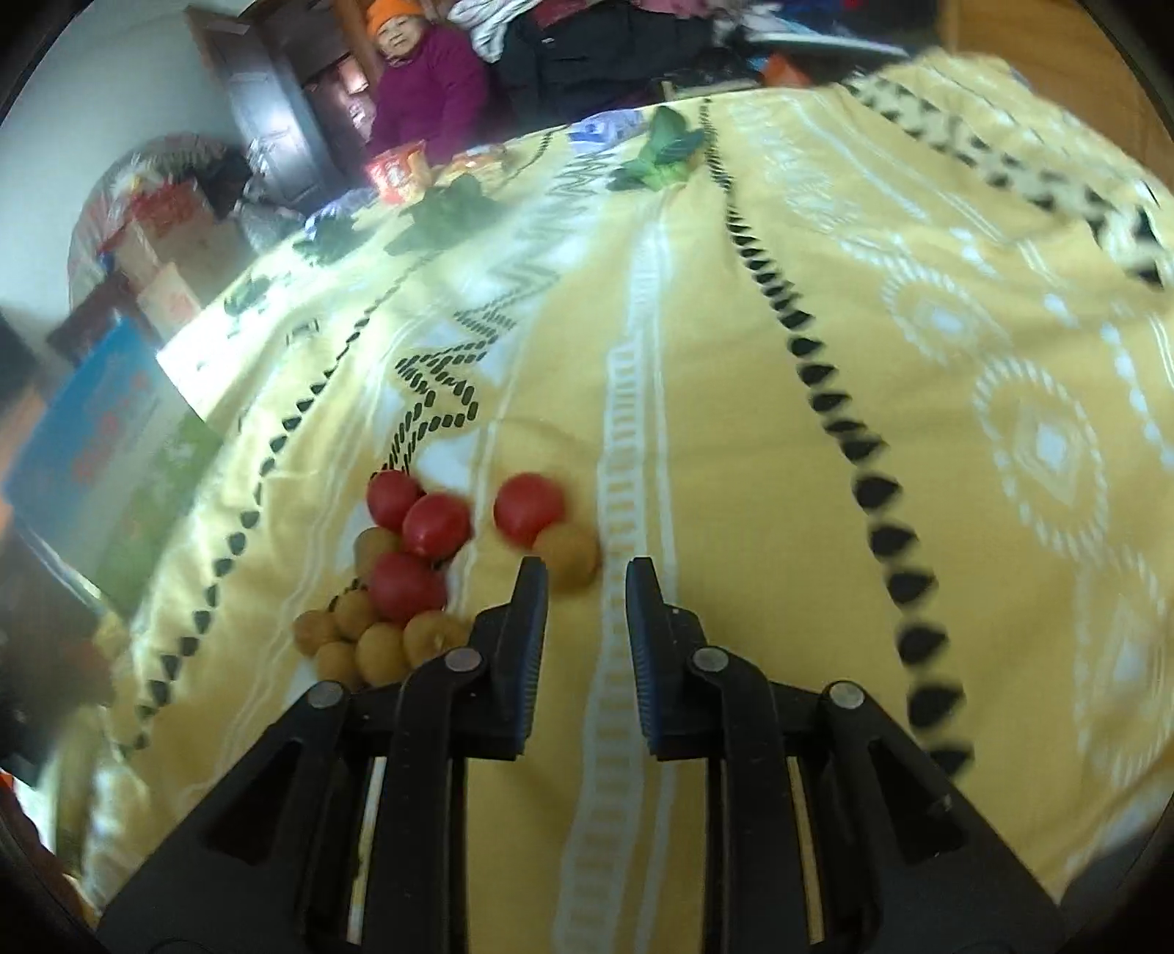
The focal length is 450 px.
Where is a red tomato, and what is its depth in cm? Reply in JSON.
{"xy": [527, 505], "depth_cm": 16.0}
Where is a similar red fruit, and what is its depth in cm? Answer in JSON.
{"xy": [405, 588], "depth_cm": 15.9}
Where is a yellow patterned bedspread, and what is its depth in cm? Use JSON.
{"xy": [862, 376], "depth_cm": 16.7}
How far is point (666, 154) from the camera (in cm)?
37.6
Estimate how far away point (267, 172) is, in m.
1.408
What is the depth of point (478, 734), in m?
0.066
